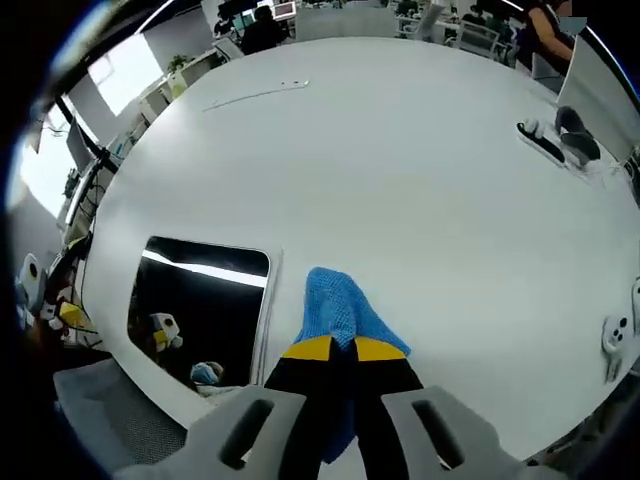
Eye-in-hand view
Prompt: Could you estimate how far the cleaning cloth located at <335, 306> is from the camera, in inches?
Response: 4.6 inches

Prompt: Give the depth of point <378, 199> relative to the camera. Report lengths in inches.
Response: 7.9 inches

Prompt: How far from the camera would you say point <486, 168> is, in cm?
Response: 20.1 centimeters

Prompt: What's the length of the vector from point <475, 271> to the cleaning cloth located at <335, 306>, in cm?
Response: 13.6 centimeters

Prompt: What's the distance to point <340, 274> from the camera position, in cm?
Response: 13.1 centimeters

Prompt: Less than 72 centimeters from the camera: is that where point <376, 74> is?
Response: yep

